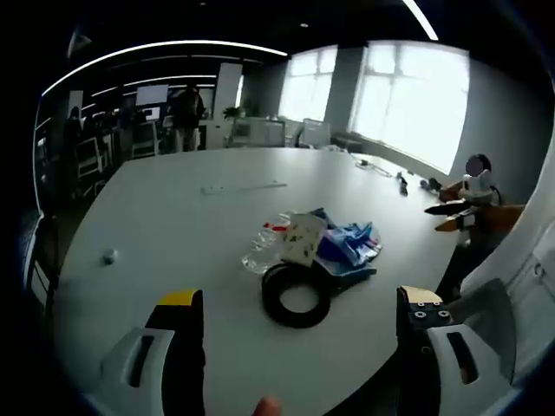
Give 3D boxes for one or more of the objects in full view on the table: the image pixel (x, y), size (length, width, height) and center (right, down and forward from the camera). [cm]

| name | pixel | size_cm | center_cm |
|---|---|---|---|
| black tape roll | [281, 276] | [10.5, 10.3, 1.7] | [2.8, 13.4, 25.8] |

